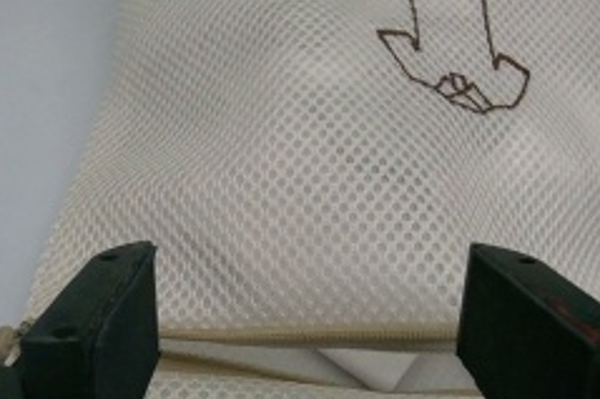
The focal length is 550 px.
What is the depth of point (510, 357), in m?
0.083
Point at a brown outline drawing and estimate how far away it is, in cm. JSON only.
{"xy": [455, 51], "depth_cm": 20.1}
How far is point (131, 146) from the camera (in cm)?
20.2
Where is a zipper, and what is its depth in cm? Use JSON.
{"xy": [305, 335], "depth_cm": 15.4}
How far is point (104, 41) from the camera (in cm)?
30.8
